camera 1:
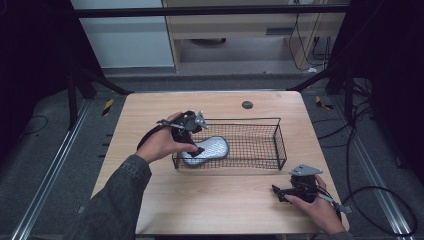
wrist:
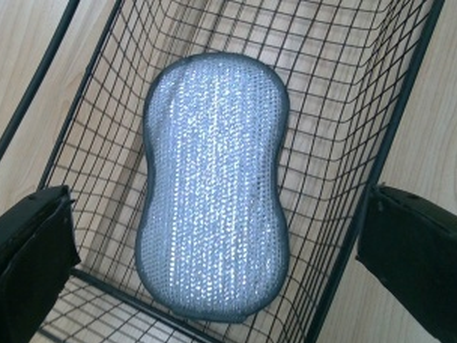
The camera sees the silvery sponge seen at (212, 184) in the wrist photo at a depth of 20.5 cm.
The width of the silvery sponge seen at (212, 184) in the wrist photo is 8.1 cm.
